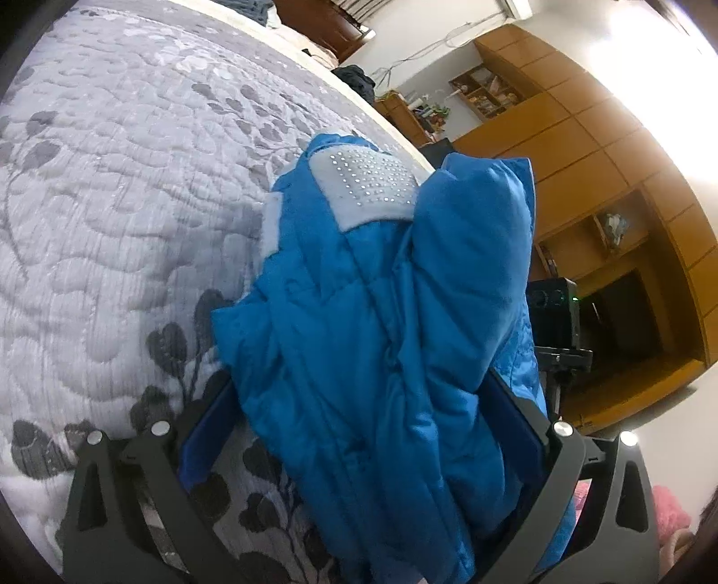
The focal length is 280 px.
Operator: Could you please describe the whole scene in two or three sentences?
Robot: A pair of dark gripper jaws is around a bunched-up blue padded garment on a bed with a grey, leaf-patterned quilted cover. The garment has a light grey panel dotted with shiny studs. Behind it are a large wooden wall unit with shelves, a black device on a mount and some pink fabric.
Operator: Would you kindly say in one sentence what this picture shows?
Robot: The picture shows a blue padded garment between dark gripper jaws above a patterned quilted bedspread, with wooden cabinets in the background.
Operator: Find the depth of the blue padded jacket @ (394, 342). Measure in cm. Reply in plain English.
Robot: 8.5 cm from the camera.
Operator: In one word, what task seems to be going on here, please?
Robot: Grasping
